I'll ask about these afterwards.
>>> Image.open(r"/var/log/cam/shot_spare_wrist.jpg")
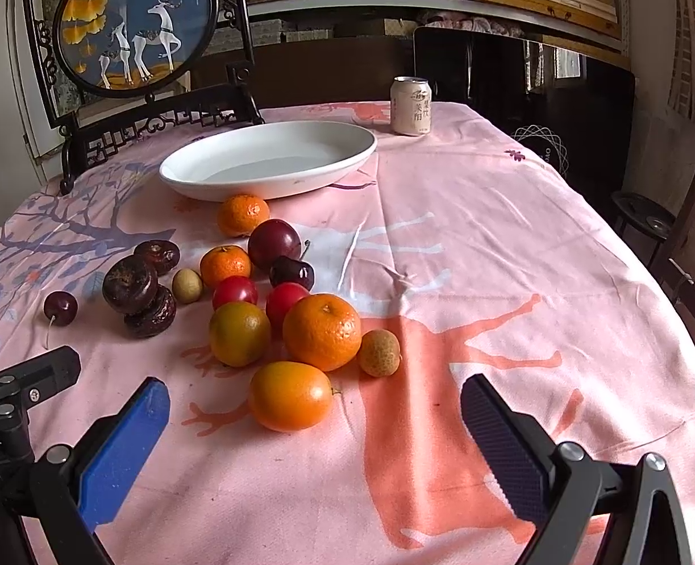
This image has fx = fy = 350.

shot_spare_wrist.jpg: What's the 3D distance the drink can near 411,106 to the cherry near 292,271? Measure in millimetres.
My estimate is 384 millimeters.
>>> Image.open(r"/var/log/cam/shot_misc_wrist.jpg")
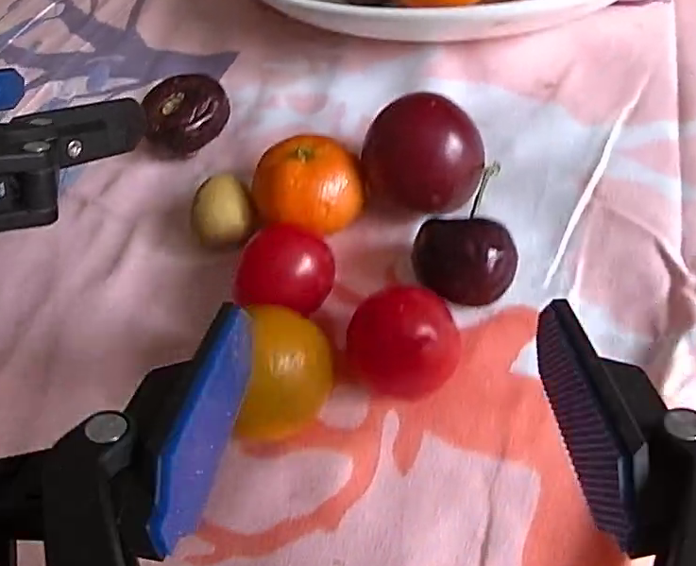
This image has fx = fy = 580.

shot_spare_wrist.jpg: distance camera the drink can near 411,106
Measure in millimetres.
Approximately 476 millimeters.
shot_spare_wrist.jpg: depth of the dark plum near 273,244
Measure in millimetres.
Maybe 243 millimeters.
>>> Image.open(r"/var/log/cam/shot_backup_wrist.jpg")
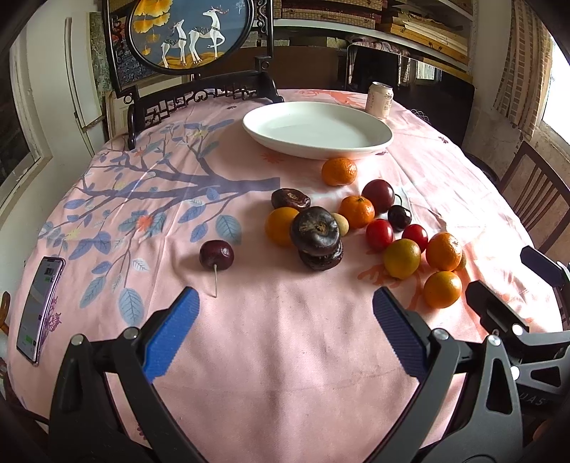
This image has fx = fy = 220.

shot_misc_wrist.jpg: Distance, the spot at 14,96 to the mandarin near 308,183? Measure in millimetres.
Straight line: 157 millimeters.
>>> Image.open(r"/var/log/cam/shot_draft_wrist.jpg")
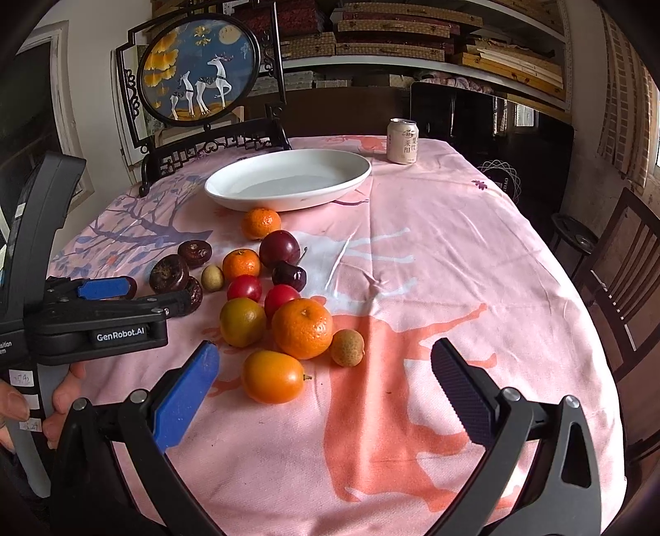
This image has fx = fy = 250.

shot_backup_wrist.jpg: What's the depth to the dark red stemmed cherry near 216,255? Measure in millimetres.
178 millimeters, roughly.
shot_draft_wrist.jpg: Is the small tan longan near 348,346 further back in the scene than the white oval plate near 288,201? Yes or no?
No.
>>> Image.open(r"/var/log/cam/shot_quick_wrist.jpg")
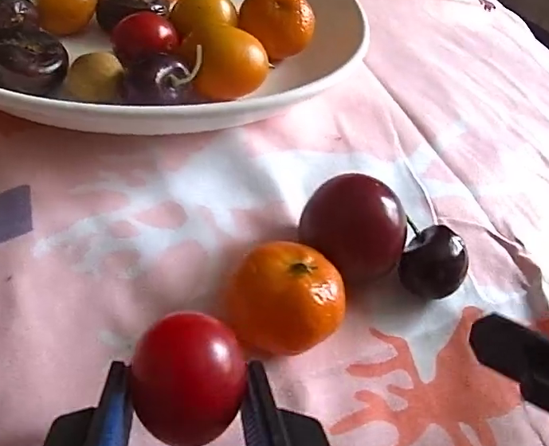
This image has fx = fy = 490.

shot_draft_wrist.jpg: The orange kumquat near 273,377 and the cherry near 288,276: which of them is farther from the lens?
The cherry, I'd say.
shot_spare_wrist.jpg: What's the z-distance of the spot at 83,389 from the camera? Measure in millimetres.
About 172 millimeters from the camera.
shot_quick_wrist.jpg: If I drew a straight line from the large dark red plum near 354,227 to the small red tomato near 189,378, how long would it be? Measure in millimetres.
I'd say 86 millimeters.
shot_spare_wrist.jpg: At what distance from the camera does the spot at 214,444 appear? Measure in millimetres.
Its depth is about 155 millimeters.
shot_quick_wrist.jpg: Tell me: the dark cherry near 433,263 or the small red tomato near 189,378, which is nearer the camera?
It looks like the small red tomato is nearer.
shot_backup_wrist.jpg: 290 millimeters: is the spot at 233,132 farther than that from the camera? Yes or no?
Yes.
